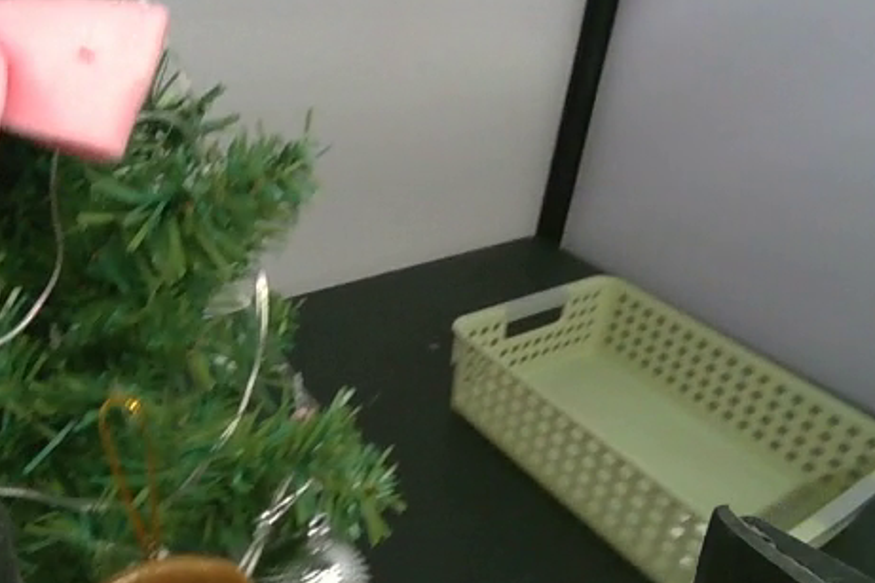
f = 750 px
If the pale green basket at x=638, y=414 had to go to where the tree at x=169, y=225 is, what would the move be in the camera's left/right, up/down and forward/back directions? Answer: 30.5 cm to the left, 12.5 cm up, 47.2 cm back.
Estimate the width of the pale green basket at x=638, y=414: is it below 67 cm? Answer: Yep.
